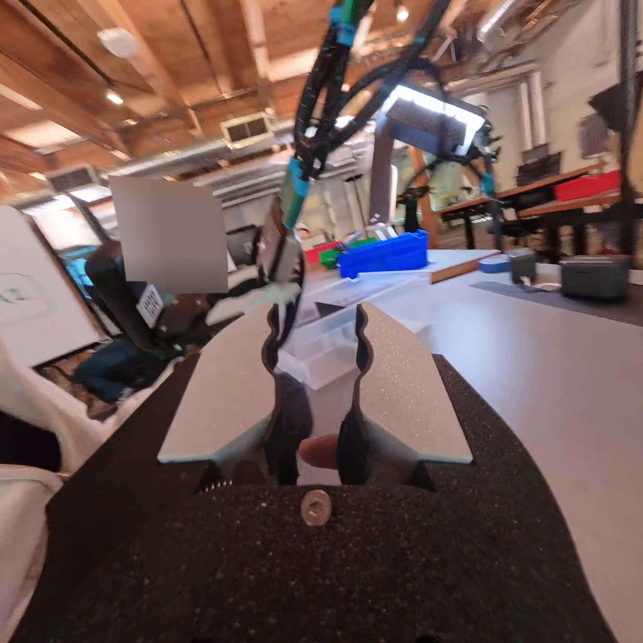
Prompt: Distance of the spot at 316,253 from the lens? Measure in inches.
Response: Somewhere near 80.5 inches.

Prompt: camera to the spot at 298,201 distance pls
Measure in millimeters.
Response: The spot at 298,201 sits about 186 millimeters away.

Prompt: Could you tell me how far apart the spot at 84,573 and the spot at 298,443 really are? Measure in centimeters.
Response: I get 27.1 centimeters.

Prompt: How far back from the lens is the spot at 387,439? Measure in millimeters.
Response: That's 67 millimeters.

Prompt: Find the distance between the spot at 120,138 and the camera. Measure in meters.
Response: 4.271 meters or so.

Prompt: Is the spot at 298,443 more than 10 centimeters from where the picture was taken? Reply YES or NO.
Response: YES

